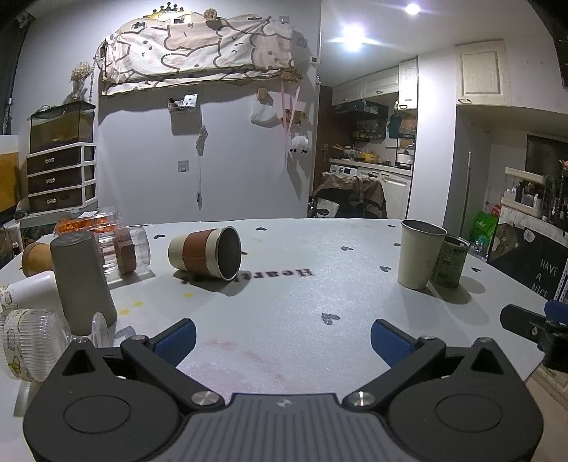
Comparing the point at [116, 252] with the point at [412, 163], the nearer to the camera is the point at [116, 252].
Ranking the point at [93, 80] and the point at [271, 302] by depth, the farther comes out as the point at [93, 80].
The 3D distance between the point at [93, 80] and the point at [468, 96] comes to 2221 millimetres.
